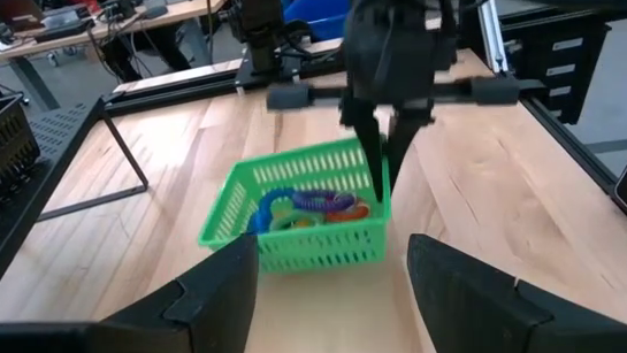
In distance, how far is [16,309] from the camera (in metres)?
0.378

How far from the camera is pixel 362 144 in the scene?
292mm

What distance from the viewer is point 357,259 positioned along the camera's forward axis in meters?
0.292

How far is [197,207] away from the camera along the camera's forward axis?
1.492 ft

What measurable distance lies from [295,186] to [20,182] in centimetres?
23.8

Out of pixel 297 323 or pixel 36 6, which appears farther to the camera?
pixel 36 6

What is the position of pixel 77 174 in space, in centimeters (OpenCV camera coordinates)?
(-38.3, -0.4, 58.9)

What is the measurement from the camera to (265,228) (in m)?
0.329

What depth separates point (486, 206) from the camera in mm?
366

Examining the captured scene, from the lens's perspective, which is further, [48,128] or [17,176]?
[48,128]

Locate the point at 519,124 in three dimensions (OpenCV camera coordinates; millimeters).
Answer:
(250, -63, 460)

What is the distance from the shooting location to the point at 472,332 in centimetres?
7.4

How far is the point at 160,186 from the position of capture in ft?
1.672

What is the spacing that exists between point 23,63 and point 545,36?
284.2 cm

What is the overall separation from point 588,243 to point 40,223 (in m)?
0.636

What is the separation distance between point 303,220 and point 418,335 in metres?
0.131

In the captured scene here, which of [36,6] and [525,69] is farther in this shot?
[36,6]
